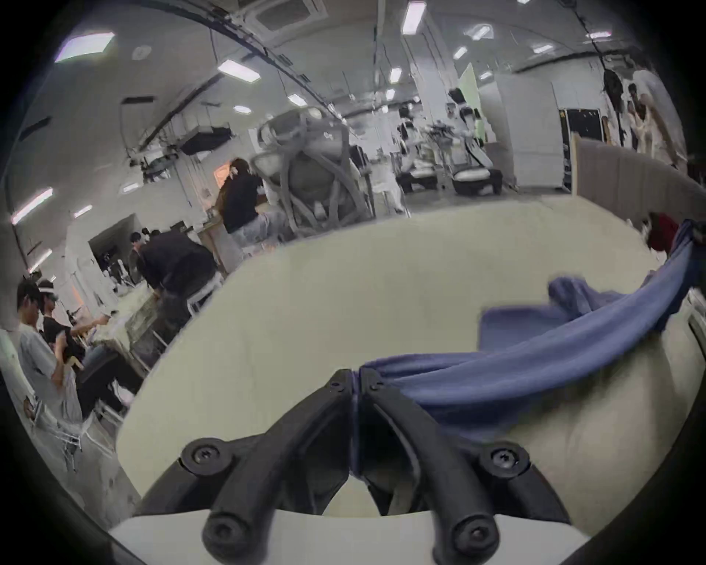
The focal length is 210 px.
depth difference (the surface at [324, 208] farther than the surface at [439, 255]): 49 centimeters
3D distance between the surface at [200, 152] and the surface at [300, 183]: 674 centimeters
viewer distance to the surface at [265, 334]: 48 centimeters
